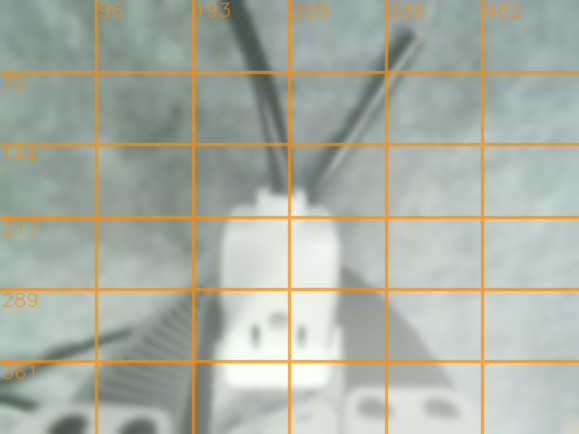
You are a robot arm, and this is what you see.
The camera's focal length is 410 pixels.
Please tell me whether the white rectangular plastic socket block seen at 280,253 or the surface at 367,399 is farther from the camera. It would be the white rectangular plastic socket block seen at 280,253.
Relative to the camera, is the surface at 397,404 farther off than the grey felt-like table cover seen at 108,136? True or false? false
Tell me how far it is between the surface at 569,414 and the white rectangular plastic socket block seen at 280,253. Best guess: 17.4cm.
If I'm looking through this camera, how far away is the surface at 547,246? I'd estimate 13.9cm.
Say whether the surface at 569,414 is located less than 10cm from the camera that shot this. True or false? false
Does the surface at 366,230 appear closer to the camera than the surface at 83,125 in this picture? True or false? false
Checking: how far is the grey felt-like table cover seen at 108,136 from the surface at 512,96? I'd say 10.9cm.
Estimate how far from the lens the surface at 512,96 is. Roughly 11.3cm.
